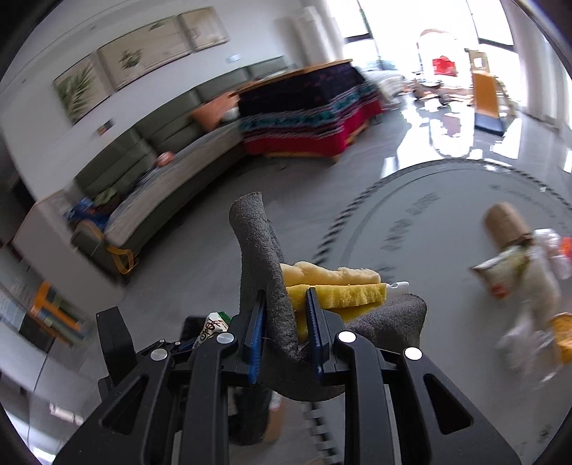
Along the camera's viewing axis, the spot at pixel (456, 279) is 26 cm out.
Measured point to point, the spot at pixel (223, 76) and the round mat at (447, 229) are 276 cm apart.
The distance from the camera to the spot at pixel (326, 281) is 14 cm.
In camera coordinates, the round mat at (447, 229) has a depth of 32 cm.
Looking at the spot at pixel (286, 237) and the spot at pixel (223, 76), the one further back is the spot at pixel (223, 76).
